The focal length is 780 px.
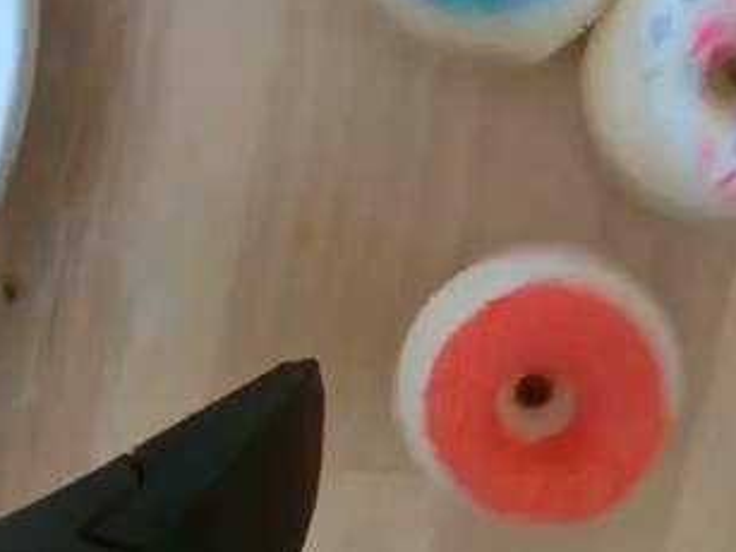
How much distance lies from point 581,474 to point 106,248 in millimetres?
92

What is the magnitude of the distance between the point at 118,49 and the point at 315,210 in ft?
0.14

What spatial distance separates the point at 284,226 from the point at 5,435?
0.07 metres

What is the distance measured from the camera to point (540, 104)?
0.14m

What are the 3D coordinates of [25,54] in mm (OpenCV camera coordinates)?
(-52, -34, 125)

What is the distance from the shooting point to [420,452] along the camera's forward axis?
0.433 feet

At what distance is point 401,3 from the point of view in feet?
0.39

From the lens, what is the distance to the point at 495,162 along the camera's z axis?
0.463 ft

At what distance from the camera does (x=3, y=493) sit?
0.15m

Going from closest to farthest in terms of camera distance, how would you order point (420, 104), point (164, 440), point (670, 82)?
point (164, 440), point (670, 82), point (420, 104)

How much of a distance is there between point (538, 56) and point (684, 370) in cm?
6.7

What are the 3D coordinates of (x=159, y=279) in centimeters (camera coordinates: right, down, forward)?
(-3.7, 0.0, 14.6)

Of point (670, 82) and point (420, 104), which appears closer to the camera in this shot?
point (670, 82)

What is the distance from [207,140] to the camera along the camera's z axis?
0.466 ft

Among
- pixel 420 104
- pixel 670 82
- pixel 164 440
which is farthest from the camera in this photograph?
pixel 420 104

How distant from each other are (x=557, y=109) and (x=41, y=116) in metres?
0.09

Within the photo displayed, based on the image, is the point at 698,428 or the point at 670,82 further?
the point at 698,428

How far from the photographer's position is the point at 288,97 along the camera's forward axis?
14.1 cm

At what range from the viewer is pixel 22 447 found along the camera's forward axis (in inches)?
6.08

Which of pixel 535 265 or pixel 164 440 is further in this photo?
pixel 535 265

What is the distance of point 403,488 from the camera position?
150 mm

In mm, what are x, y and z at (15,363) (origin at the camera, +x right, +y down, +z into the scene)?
(-63, 16, 152)

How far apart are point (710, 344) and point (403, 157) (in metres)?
0.07
